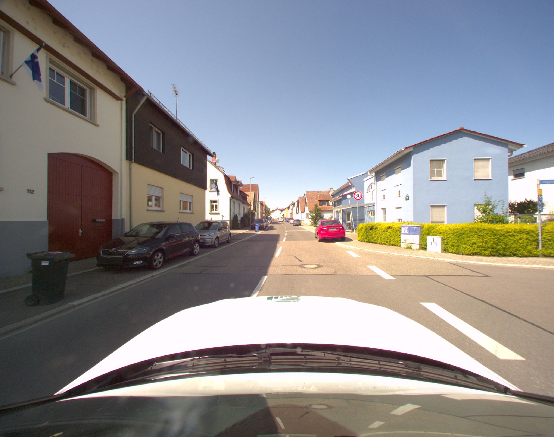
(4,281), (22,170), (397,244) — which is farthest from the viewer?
(397,244)

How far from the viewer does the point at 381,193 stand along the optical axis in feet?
57.2

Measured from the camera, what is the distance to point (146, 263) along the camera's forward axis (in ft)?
20.6

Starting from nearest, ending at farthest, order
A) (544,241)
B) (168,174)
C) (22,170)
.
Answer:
(22,170) → (544,241) → (168,174)

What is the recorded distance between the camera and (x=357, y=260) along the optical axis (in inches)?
297

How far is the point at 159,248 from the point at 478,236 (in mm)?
11435

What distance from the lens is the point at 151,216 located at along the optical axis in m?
11.0

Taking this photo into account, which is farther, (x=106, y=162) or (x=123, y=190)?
(x=123, y=190)

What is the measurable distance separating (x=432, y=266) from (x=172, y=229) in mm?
8979

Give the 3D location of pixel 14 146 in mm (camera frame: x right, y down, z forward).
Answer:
(-6990, -1844, 5437)

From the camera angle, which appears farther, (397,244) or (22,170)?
(397,244)

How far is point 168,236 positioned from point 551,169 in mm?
23259

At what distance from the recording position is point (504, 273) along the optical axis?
18.5 feet

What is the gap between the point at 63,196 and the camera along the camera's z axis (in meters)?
6.91

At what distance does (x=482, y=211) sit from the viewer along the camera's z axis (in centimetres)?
1111

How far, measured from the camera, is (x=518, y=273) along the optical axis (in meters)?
5.54

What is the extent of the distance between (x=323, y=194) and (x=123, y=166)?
4194 cm

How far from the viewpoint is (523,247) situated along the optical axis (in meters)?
7.32

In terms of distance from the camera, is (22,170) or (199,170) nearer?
(22,170)

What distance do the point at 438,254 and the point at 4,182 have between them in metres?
14.0

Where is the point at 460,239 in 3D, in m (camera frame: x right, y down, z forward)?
(6.97, 0.85, 8.03)

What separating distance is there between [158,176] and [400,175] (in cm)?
1542

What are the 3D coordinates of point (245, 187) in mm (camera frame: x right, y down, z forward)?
(-11008, -9048, 64351)
